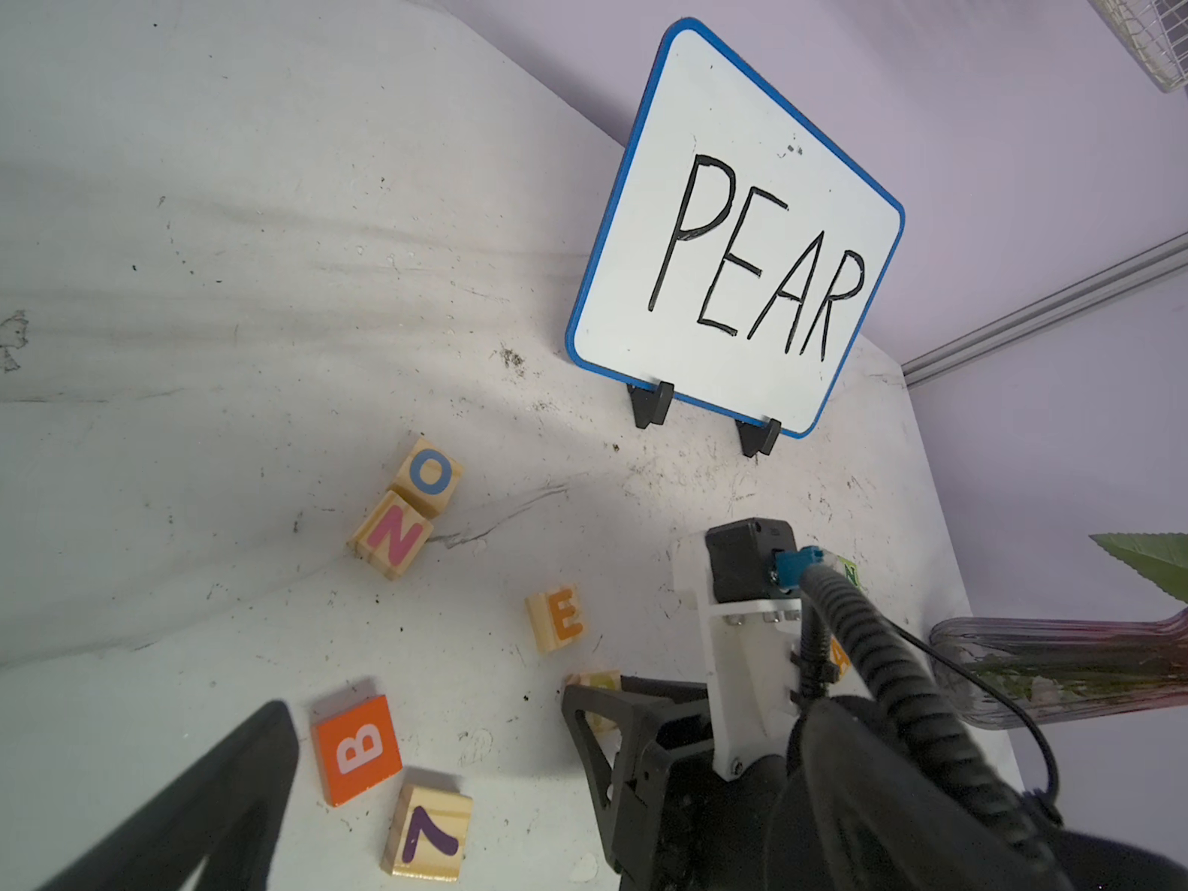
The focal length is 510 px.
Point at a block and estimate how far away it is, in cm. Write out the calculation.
Location: (430, 815)
Endpoints: (390, 826), (465, 843)
Apparent size = sqrt((465 - 390)**2 + (843 - 826)**2) = 77 px
Physical size ~ 3.3 cm
Distance = focal length * physical size / apparent size = 510 * 3.3 / 77 = 21.9 cm
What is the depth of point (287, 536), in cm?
23.6
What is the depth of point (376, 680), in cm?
23.7
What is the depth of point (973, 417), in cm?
77.0
